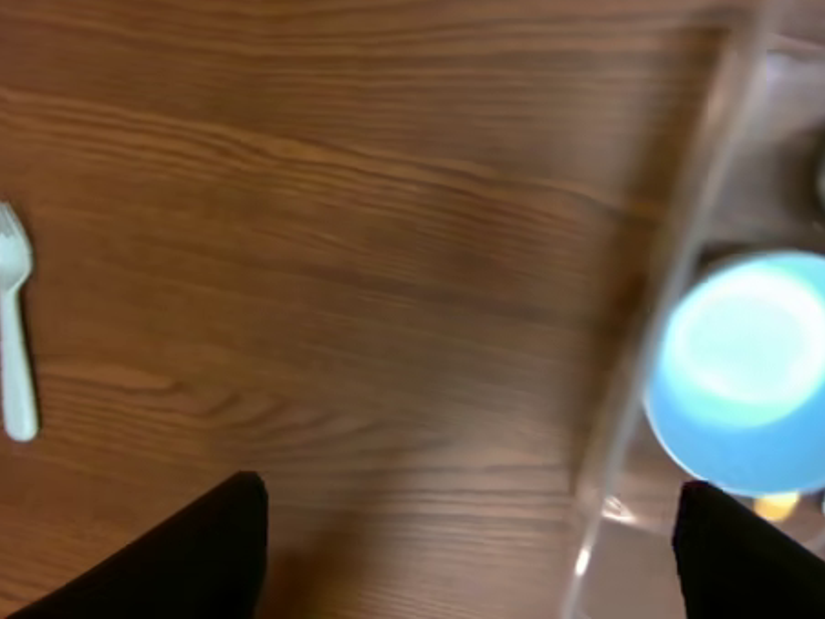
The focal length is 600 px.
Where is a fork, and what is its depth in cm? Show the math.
Location: (10, 318)
Edge pixels: (1, 201), (30, 441)
Span in pixels = √((30 - 1)² + (441 - 201)²) = 242 px
Actual span ≈ 15.7 cm
Distance = focal length × actual span / span in pixels = 600 × 15.7 / 242 = 38.9 cm
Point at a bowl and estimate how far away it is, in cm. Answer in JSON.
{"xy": [782, 373], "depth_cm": 31.6}
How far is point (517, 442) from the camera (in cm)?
36.2
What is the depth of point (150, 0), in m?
0.325
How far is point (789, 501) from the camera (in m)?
0.351
